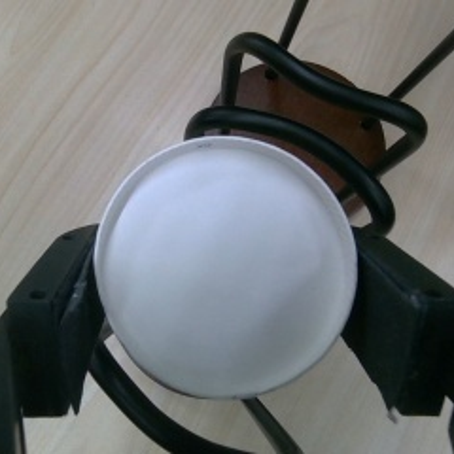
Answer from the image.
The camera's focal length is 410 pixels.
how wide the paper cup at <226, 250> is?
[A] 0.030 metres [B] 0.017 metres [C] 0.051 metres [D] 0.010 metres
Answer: C
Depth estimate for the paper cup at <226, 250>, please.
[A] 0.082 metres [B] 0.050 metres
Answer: A
